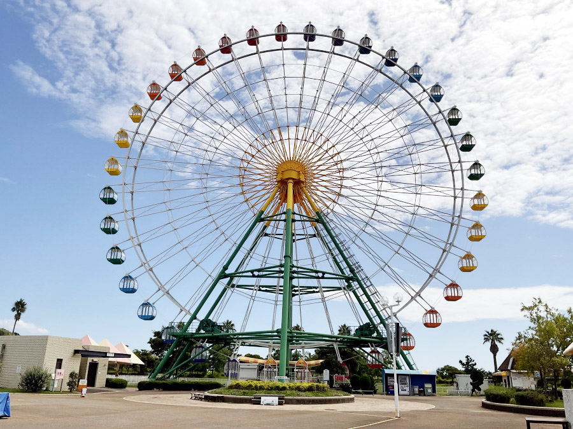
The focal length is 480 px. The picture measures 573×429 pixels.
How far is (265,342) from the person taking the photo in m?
33.5

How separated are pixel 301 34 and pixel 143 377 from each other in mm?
39591

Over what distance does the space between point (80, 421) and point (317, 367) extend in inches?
1713

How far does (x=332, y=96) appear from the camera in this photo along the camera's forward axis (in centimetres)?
3297

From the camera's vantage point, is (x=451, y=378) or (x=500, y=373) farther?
(x=451, y=378)

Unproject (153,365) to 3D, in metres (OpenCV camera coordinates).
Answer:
(-18.49, 20.92, 67.00)

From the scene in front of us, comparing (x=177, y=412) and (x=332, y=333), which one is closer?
(x=177, y=412)

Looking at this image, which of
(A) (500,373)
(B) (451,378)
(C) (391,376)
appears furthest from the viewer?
(B) (451,378)

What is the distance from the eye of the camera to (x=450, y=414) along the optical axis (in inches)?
768

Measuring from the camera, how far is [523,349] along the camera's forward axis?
24.3m

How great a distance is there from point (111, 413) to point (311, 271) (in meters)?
17.0

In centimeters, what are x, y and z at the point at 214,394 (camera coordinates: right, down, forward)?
(-340, 859, 2297)

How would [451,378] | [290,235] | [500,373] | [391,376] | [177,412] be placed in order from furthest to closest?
1. [451,378]
2. [500,373]
3. [391,376]
4. [290,235]
5. [177,412]

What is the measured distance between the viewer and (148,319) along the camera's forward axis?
1254 inches

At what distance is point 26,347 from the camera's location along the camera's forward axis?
3256cm

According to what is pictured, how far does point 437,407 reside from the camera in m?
23.9

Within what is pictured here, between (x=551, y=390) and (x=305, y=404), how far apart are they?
1595 centimetres

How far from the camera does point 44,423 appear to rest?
40.9ft

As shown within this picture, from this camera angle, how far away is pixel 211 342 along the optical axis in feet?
120

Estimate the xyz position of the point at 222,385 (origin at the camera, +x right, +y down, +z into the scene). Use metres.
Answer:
(-5.05, 13.52, 38.16)

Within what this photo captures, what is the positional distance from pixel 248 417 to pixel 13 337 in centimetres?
2497

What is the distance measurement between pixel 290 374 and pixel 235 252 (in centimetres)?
921

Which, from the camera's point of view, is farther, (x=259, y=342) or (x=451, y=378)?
(x=451, y=378)
